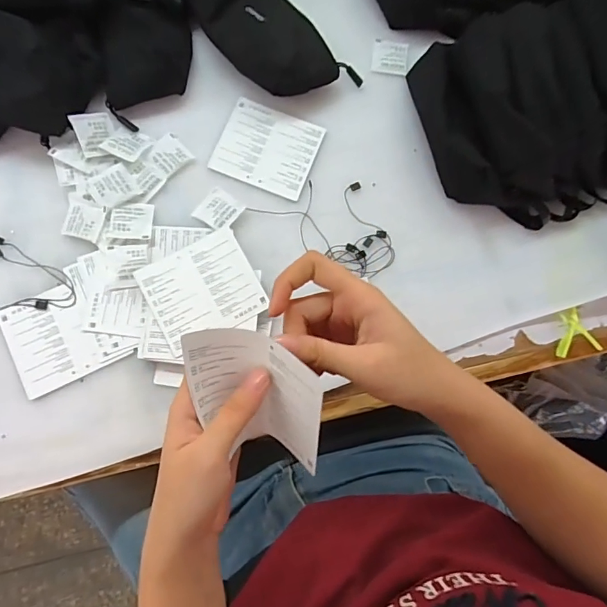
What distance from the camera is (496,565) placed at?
0.280 metres

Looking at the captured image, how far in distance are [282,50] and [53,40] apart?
0.223 meters

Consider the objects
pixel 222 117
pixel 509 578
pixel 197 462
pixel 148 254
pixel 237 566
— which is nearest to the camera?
pixel 197 462

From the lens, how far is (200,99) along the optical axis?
1.536ft

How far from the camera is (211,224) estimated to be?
1.410ft

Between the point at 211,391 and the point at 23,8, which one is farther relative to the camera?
the point at 23,8

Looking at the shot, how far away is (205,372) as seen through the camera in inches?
10.47

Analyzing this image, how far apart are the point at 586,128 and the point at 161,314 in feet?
1.374

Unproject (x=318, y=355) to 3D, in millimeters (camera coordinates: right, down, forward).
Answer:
(9, 30, 255)

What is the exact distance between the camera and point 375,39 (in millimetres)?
498

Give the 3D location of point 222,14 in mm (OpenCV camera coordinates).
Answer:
(-85, -303, 456)

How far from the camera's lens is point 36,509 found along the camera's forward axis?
40.86 inches

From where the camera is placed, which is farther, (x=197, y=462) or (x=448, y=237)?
(x=448, y=237)

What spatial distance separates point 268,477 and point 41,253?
0.315m

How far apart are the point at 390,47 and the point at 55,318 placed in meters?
0.460

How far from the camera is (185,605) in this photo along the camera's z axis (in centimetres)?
26.1

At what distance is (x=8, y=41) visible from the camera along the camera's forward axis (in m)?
0.412

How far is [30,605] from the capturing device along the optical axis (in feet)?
3.289

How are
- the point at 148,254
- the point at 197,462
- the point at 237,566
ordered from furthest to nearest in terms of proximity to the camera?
the point at 148,254
the point at 237,566
the point at 197,462

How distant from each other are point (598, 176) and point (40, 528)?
1.290 m

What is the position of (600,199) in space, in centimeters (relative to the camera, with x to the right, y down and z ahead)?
(30.4, -10.7, 45.7)

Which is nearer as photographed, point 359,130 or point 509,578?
point 509,578

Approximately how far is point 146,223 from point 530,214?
0.382m
